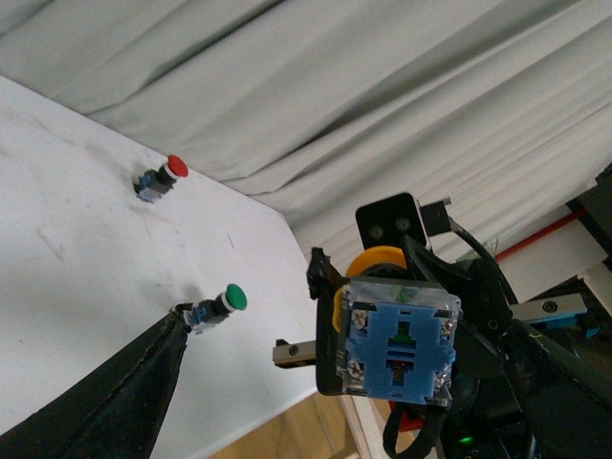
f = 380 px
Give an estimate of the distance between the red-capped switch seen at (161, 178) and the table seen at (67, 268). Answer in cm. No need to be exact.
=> about 20 cm
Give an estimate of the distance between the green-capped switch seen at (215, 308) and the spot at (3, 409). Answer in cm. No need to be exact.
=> about 24 cm
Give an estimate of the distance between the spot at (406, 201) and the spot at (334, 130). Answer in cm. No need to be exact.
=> about 60 cm
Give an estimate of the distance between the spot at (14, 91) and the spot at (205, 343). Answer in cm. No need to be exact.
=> about 39 cm
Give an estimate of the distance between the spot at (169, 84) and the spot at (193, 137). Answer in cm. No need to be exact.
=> about 14 cm
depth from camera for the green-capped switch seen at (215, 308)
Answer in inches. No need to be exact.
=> about 19 in
